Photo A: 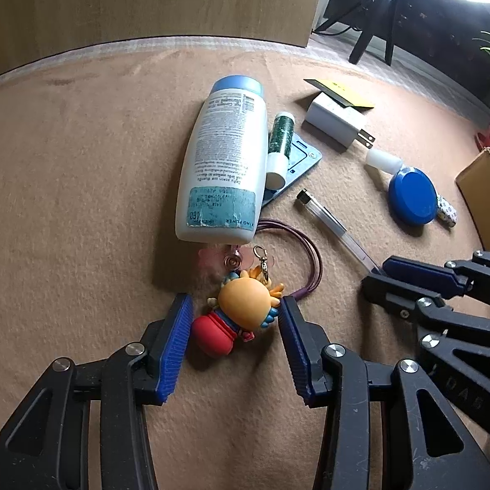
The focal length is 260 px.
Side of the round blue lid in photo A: right.
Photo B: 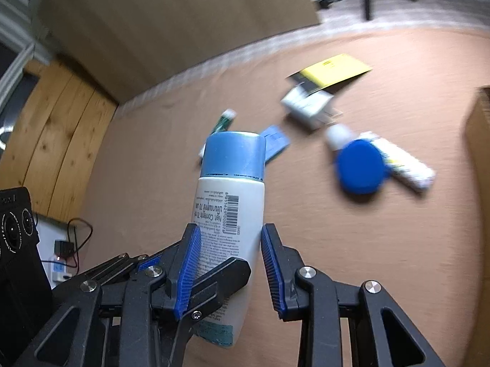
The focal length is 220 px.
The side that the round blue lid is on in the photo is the right.
